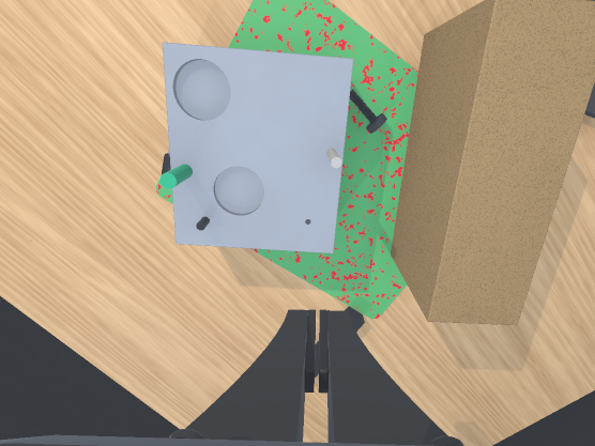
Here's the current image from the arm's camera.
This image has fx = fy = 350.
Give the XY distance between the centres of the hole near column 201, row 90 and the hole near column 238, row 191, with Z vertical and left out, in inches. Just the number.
3.0

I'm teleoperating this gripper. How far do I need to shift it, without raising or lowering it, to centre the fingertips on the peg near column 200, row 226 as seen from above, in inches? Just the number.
3.5

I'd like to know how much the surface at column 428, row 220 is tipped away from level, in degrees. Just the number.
90

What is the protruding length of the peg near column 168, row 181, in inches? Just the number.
1.4

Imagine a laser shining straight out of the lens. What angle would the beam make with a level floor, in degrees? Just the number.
71

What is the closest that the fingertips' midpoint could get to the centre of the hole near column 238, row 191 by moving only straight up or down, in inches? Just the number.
2.2

